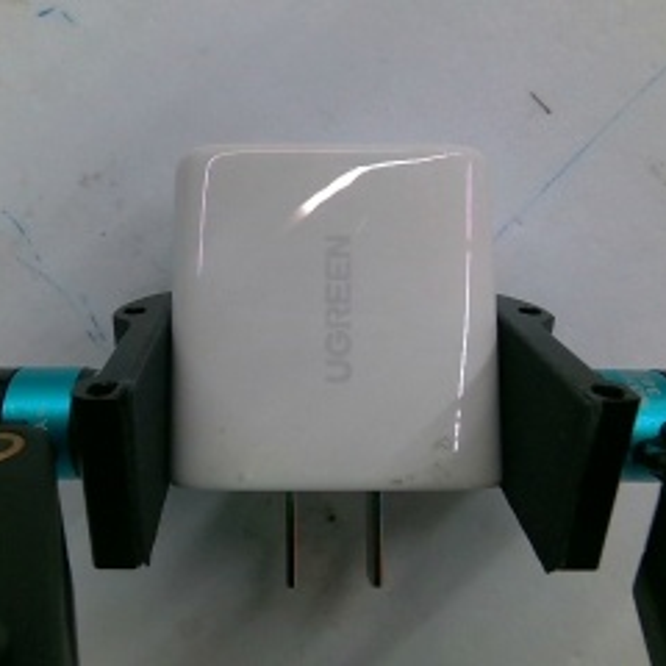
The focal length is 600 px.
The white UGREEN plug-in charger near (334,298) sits 8 centimeters from the camera.
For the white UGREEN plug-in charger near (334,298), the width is 4 centimeters.
